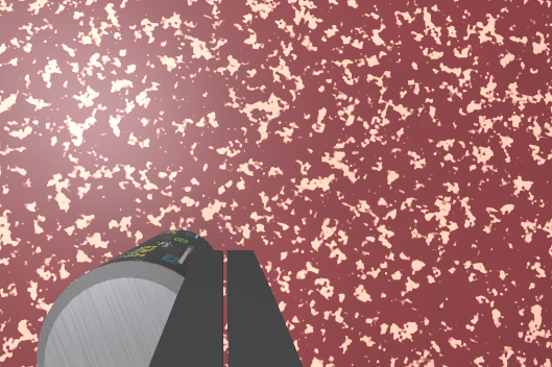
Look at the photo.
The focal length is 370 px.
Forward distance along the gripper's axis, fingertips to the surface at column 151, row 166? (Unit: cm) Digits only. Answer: 14.4
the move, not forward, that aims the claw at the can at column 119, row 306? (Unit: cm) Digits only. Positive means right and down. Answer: [-3.0, 1.5]
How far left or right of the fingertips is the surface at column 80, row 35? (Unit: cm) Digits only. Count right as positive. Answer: -9.5
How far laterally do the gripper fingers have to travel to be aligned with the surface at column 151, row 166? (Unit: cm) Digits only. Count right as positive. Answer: -4.8
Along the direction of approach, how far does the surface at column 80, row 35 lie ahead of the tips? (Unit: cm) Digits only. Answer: 18.8
